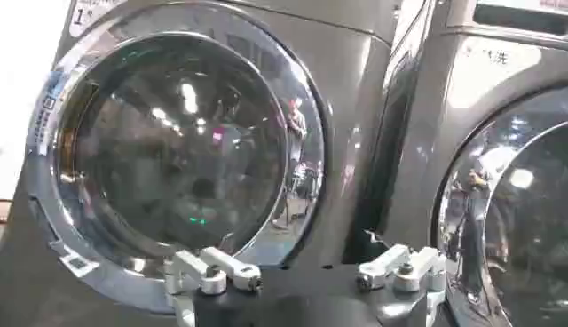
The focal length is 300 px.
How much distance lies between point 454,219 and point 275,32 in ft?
1.530

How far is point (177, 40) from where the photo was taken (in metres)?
0.544

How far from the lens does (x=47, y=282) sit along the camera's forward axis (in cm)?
58.7

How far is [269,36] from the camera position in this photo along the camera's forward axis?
0.527 meters

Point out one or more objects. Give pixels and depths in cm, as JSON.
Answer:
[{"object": "door", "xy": [169, 151], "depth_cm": 59.9}]

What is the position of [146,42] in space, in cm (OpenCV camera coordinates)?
(-26.8, -24.1, 55.5)

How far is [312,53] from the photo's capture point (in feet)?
1.769

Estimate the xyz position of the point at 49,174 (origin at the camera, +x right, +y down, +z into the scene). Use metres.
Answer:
(-0.461, 0.010, 0.563)

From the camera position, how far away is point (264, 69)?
0.529 m

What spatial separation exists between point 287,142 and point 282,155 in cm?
2.4

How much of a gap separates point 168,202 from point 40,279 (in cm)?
30.1

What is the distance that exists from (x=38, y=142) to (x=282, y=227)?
50.3 centimetres

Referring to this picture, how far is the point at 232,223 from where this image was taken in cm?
57.9

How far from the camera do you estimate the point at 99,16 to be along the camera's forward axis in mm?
578

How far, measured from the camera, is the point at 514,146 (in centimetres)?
51.9
